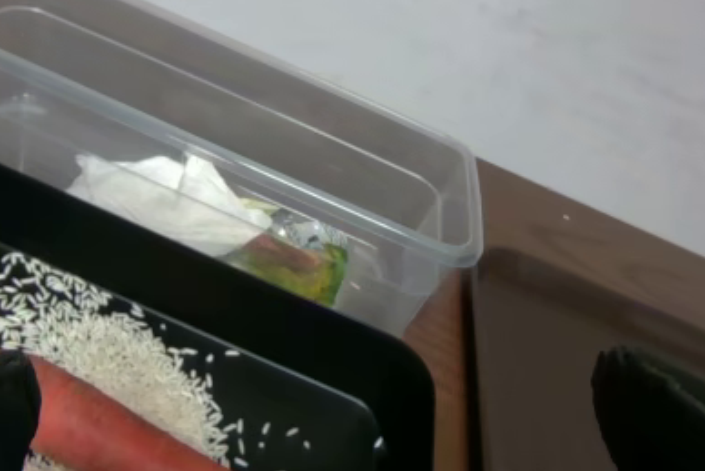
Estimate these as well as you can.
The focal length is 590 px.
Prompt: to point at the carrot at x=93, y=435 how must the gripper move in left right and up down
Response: left: 80 millimetres, then down: 108 millimetres

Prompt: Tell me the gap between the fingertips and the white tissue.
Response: 223 millimetres

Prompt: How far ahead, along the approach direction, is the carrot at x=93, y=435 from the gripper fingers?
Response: 78 millimetres

